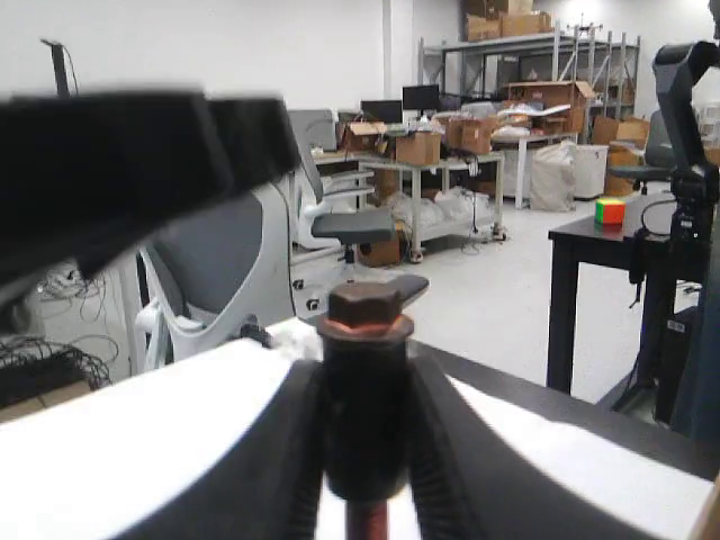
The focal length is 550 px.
### What's the z-distance of the surface at (453, 290) from the camera (m)?
Approx. 3.06 m

### Which is the more faraway one, the surface at (300, 21) or the surface at (511, 349)?
The surface at (300, 21)

### Can you tell how far the surface at (464, 18) is from the camera (m)?
Approx. 6.69 m

